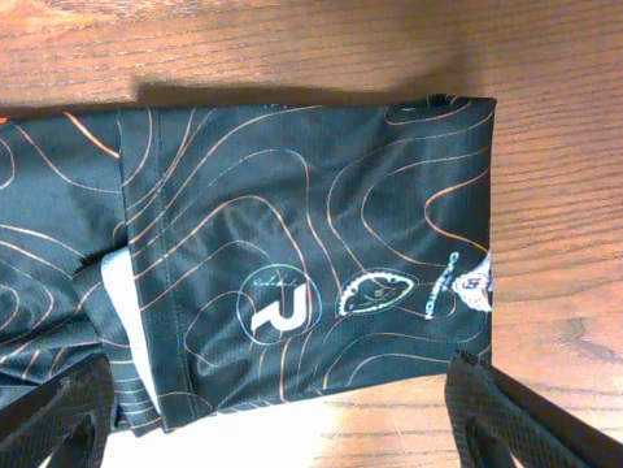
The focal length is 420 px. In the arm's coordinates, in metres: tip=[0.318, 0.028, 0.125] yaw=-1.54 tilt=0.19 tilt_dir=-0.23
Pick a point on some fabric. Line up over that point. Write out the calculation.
Fabric: at (296, 215)
Where the gripper would land: (265, 241)
Error right in the picture ≈ 0.015 m
Error up in the picture ≈ 0.014 m
Picture right, in the arm's axes = (cos(yaw), sin(yaw)) = (cos(-1.54), sin(-1.54)) = (0.031, -1.000)
Picture up, in the arm's axes = (-sin(yaw), cos(yaw)) = (1.000, 0.031)
Move = error right · picture right + error up · picture up = 0.015 · (0.031, -1.000) + 0.014 · (1.000, 0.031) = (0.014, -0.015) m
Goal = tip + move = (0.318, 0.028) + (0.014, -0.015) = (0.332, 0.013) m
Length of the move = √(0.014² + (-0.015)²) = 0.021 m
Lined up before the move (within 0.02 m)? 0.021 ≥ 0.02, so no
